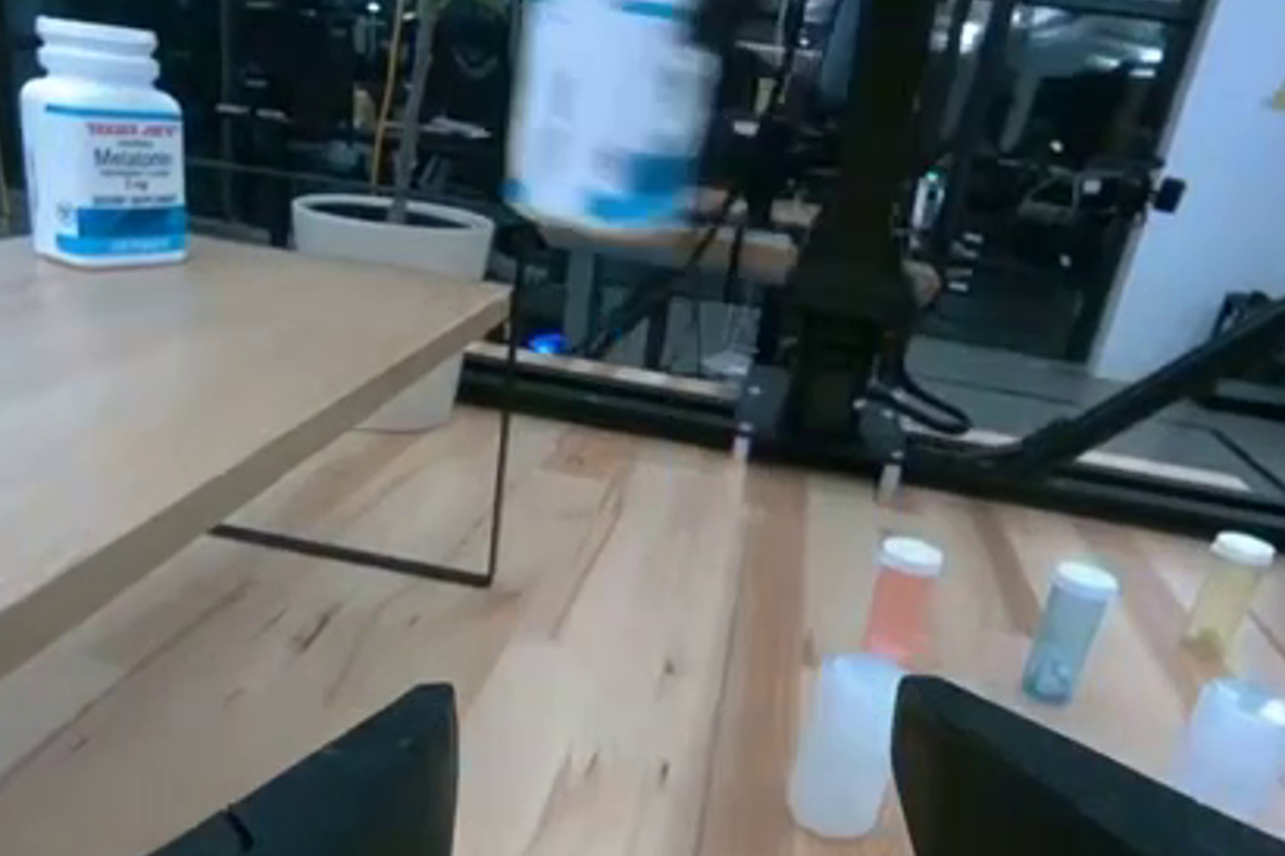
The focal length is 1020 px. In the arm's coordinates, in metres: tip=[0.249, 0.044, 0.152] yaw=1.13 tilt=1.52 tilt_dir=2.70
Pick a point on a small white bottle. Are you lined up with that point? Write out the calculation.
Small white bottle: pixel (104, 123)
Going straight down, the gripper lands: below the image
Error right in the image ≈ -0.190 m
Error up in the image ≈ 0.294 m
Image right, in the arm's axes = (cos(yaw), sin(yaw)) = (cos(1.13), sin(1.13)) = (0.427, 0.904)
Image up, in the arm's axes = (-sin(yaw), cos(yaw)) = (-0.904, 0.427)
Move = error right × image right + error up × image up = -0.190 × (0.427, 0.904) + 0.294 × (-0.904, 0.427) = (-0.347, -0.046) m
Target = tip + move = (0.249, 0.044) + (-0.347, -0.046) = (-0.098, -0.002) m
Distance to move = √((-0.347)² + (-0.046)²) = 0.350 m
Lined up (within 0.02 m)? 0.350 ≥ 0.02, so no
